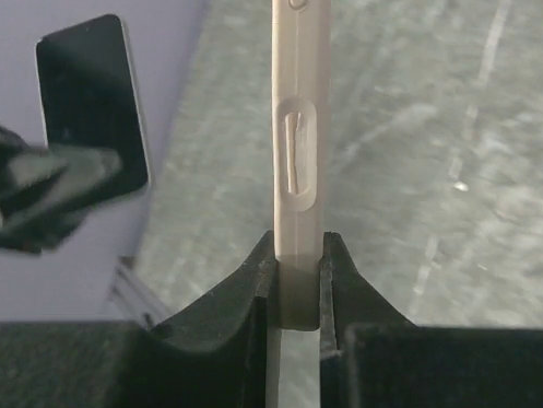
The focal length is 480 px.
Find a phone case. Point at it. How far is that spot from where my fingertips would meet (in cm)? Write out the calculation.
Where the fingertips would meet: pixel (303, 241), depth ≈ 14.9 cm
Phone case: pixel (288, 115), depth ≈ 10.7 cm
Ahead = object depth - fingertip depth = 10.7 - 14.9 = -4.2 cm
Right of the fingertips ≈ -0.2 cm
Down from the fingertips ≈ -3.4 cm
Straight-line distance = sqrt(ahead^2 + right^2 + down^2) = sqrt((-4.2)^2 + (-0.2)^2 + (-3.4)^2) = 5.4 cm
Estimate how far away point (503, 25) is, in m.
0.35
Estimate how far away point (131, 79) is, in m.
0.33
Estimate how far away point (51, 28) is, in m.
0.63
